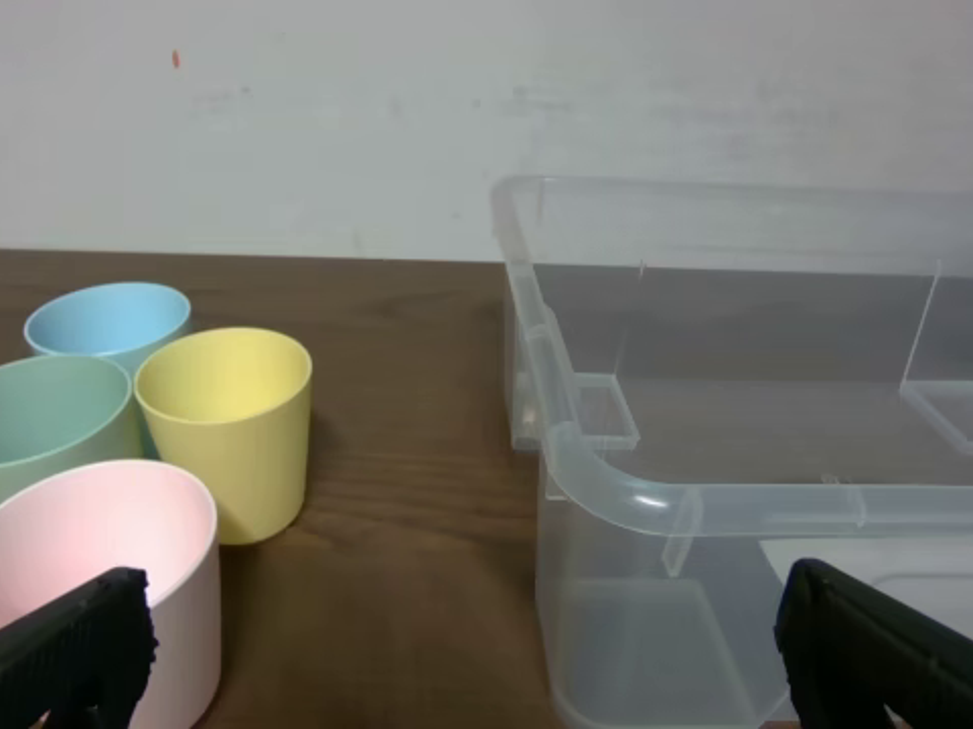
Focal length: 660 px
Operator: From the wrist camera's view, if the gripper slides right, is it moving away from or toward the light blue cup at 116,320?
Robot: Away from
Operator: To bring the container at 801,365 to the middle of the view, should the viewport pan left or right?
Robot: Right
